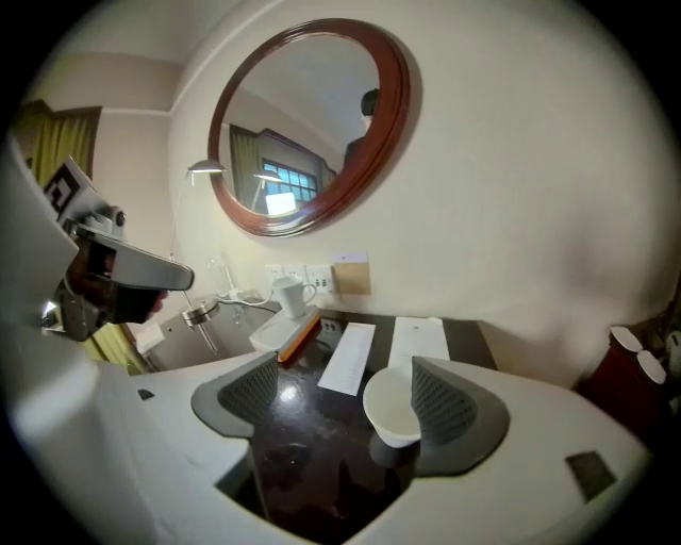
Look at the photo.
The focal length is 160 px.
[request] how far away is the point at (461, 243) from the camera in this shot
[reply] 312 mm
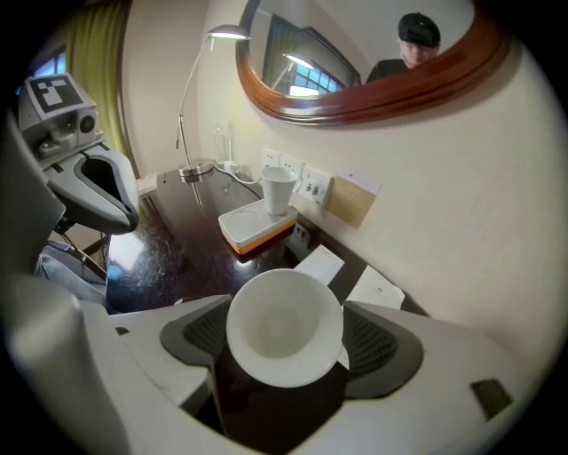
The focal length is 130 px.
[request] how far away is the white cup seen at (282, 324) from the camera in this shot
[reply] 89 mm
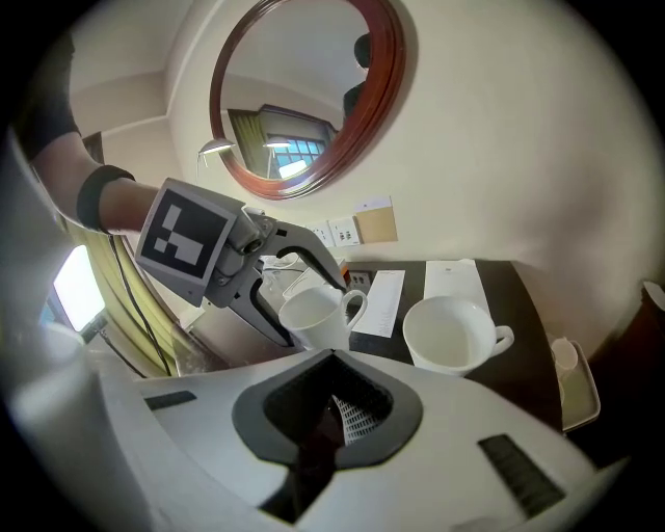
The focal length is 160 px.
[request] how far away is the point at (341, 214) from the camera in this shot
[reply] 444 mm
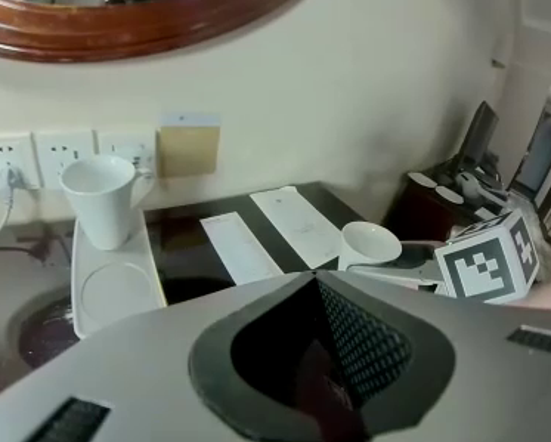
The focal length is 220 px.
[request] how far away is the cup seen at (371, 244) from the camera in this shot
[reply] 318 mm
